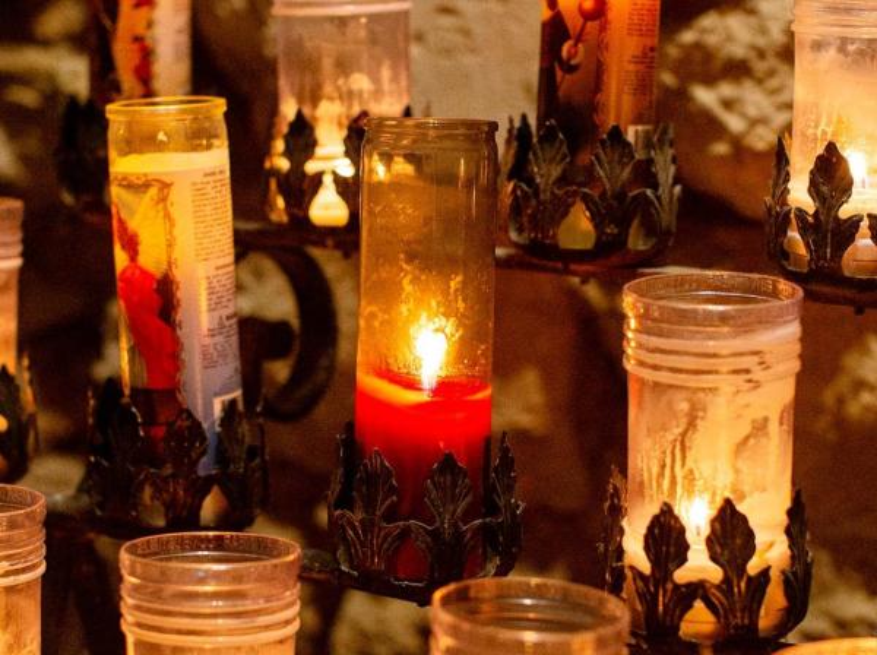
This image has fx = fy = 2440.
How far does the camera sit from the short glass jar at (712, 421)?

39.4 inches.

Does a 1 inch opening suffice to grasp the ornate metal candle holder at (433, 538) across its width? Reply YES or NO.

NO.

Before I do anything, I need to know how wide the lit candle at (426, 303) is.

2.3 inches.

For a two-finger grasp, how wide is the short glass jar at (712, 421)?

2.6 inches.

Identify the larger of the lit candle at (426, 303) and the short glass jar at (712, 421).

The lit candle.

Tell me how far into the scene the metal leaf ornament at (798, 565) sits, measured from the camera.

39.6 inches.

